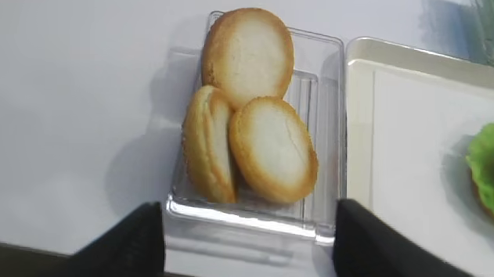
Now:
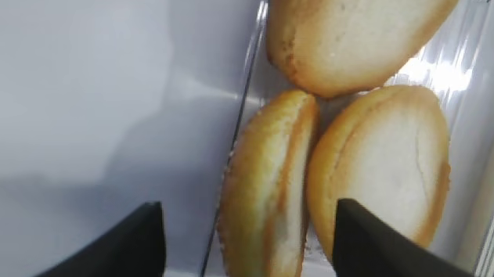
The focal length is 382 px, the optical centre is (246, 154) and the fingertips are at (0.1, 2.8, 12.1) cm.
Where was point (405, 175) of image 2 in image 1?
[284, 141]
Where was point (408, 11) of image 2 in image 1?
[268, 69]
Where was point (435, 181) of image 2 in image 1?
[306, 155]
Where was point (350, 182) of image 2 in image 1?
[250, 128]
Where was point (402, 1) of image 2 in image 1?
[264, 64]
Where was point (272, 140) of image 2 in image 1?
[200, 101]
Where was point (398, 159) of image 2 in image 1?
[277, 131]
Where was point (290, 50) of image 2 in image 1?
[212, 75]
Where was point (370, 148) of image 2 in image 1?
[258, 116]
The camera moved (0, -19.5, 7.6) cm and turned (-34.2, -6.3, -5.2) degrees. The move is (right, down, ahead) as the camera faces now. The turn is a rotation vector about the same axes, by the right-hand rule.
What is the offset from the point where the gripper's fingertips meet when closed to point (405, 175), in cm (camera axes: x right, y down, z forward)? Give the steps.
Match in image 1: (284, 141)
Lens distortion: small
Corrected for the turn = (284, 141) rotated by (34.2, 6.3, 5.2) degrees = (356, -121)
Shift in y = -121 - 175 = -296 px
Pixels from centre = -121 - 154 = -275 px
Depth = (focal length * move down - pixels from centre * move ahead) / shift = (382 * (-19.5) - (-275) * 7.6) / (-296) = (-7449 - (-2090)) / (-296) = -5359 / (-296) = 18.1 cm
Right of the camera = (x - centre x) * depth / focal length = (405 - 246) * 18.1 / 382 = 7.5 cm
Down from the camera = (y - centre y) * depth / focal length = (175 - 154) * 18.1 / 382 = 1.0 cm
From the fingertips = (right, down, depth) - fingertips = (7.5, 1.0, 18.1) - (0.1, 2.8, 12.1) = (7.4, -1.8, 6.0) cm
Between the fingers? no
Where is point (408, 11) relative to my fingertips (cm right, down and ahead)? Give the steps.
Match in image 1: (268, 69)
Lens distortion: small
Corrected for the turn = (268, 69) rotated by (34.2, 6.3, 5.2) degrees = (356, -250)
Shift in y = -250 - 11 = -261 px
Pixels from centre = -250 - 154 = -404 px
Depth = (focal length * move down - pixels from centre * move ahead) / shift = (382 * (-19.5) - (-404) * 7.6) / (-261) = (-7449 - (-3070.4)) / (-261) = -4378.6 / (-261) = 16.8 cm
Right of the camera ~ 7.0 cm
Down from the camera ~ -6.2 cm
From the fingertips = (right, down, depth) - fingertips = (7.0, -6.2, 16.8) - (0.1, 2.8, 12.1) = (6.9, -9.0, 4.7) cm
Between the fingers? no
